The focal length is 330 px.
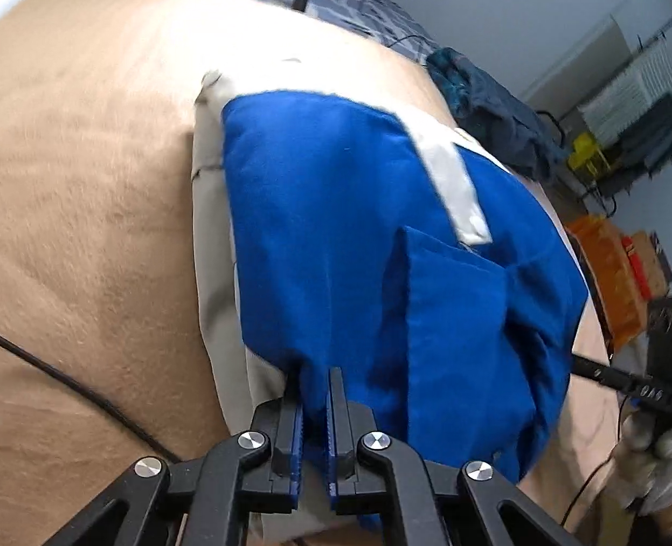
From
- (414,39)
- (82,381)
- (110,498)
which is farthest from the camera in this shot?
(414,39)

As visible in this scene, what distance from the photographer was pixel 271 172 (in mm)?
111

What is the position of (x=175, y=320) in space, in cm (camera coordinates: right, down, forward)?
(-7.4, 2.1, 14.1)

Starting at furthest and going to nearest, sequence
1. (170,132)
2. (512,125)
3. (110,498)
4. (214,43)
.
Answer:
(512,125) > (214,43) > (170,132) > (110,498)

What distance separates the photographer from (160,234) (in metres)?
0.156

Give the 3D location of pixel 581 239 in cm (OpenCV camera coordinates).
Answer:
(133.3, -20.4, 145.8)

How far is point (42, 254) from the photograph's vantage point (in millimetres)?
110

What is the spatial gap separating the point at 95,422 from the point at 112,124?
0.570 feet

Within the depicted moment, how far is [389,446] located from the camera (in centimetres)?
7.3

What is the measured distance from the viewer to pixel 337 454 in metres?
0.071

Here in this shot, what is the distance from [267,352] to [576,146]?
2415 millimetres

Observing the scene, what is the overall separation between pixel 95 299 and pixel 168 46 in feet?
0.831

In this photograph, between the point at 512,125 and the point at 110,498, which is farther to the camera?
the point at 512,125

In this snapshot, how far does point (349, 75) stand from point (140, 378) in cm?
38.3

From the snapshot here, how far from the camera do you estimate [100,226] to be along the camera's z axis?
13.7 cm

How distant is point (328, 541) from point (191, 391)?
102 mm

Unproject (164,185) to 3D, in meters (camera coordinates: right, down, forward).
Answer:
(-0.097, -0.052, 0.170)

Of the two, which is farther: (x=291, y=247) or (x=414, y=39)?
(x=414, y=39)

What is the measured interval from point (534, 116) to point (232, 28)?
0.624m

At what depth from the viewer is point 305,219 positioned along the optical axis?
0.112 metres

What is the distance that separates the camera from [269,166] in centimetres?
11.2

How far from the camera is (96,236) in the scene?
0.441 feet

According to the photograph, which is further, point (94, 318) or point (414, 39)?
point (414, 39)
